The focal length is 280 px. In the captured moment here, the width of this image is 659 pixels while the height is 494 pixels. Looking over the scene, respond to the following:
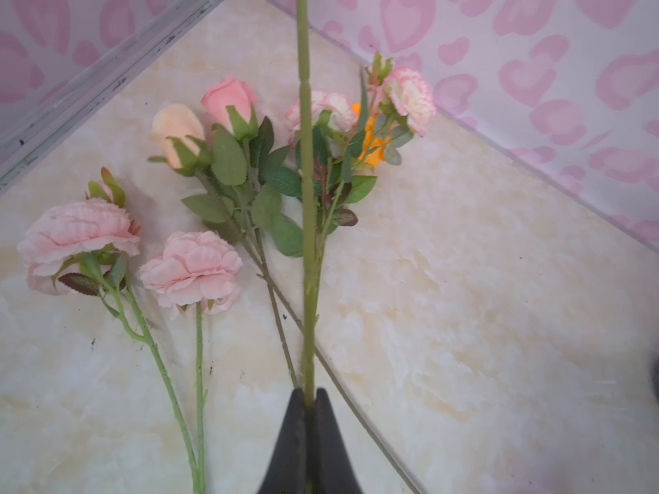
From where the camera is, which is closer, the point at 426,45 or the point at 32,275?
the point at 32,275

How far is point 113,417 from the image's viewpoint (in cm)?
19.7

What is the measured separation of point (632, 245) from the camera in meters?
0.45

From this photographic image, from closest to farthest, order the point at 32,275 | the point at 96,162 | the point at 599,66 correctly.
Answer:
1. the point at 32,275
2. the point at 96,162
3. the point at 599,66

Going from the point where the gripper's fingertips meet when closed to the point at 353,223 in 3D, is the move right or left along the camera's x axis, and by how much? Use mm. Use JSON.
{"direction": "right", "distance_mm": 32}

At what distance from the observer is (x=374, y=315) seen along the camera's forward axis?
0.29 meters

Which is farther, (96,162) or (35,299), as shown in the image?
(96,162)

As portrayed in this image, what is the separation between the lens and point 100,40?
321 mm

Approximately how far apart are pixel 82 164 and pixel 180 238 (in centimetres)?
14.2

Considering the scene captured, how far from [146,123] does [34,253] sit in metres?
0.17

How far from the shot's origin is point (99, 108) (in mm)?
272

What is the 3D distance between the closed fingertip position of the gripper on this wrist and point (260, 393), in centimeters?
16.4

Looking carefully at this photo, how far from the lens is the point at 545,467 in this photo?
0.965 ft

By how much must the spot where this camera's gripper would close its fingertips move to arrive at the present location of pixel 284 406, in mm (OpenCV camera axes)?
(-31, 78, 143)

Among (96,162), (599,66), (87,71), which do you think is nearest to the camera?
(96,162)

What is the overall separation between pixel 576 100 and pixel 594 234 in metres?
0.18

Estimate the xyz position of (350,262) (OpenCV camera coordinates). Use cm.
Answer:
(2.1, 1.6, 30.0)

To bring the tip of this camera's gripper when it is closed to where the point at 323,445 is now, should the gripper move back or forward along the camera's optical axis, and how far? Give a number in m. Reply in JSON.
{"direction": "back", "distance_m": 0.027}

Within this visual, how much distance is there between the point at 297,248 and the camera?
0.28 meters

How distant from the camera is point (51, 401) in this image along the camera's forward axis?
18.8 cm

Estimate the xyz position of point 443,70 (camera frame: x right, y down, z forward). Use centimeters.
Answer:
(16.1, -23.7, 41.2)

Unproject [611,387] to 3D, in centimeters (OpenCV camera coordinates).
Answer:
(32.8, 15.3, 35.2)

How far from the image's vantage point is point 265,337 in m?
0.25

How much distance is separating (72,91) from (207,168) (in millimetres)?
221

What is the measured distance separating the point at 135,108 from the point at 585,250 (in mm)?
599

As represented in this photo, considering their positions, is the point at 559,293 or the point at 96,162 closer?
the point at 96,162

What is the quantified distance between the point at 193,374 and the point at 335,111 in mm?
263
